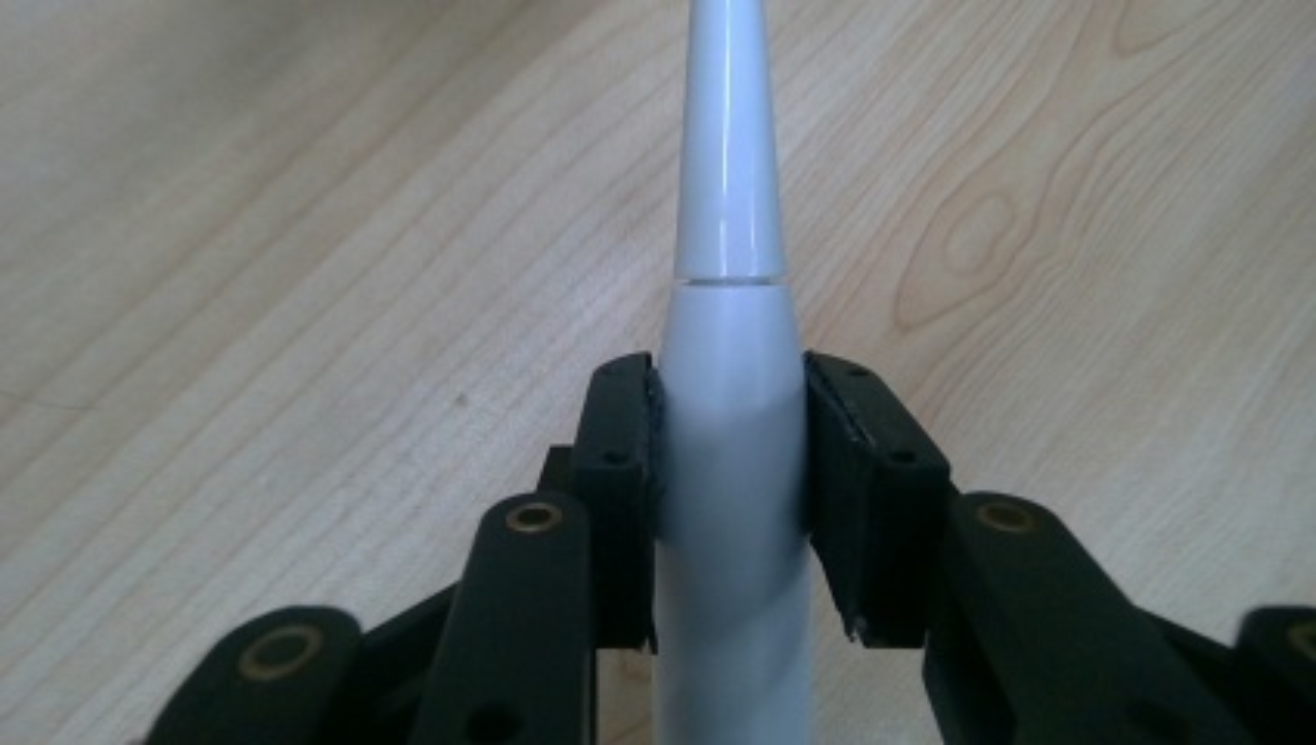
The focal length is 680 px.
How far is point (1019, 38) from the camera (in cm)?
17.2
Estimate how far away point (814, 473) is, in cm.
9.6
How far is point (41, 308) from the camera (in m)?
0.143
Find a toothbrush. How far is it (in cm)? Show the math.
Pixel: (734, 550)
Edge pixels: (659, 372), (802, 372)
Span in the image = 802 - 659 = 143 px
True span ≈ 2.0 cm
Distance from the camera = focal length · true span / span in the image = 680 · 2.0 / 143 = 9.5 cm
